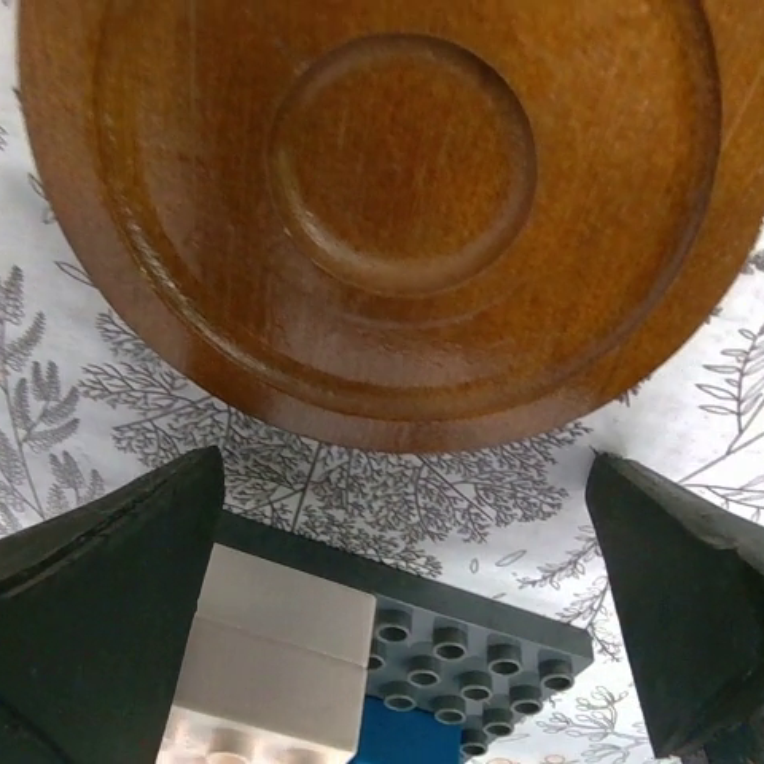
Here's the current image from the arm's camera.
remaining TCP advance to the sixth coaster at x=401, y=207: 0.4 inches
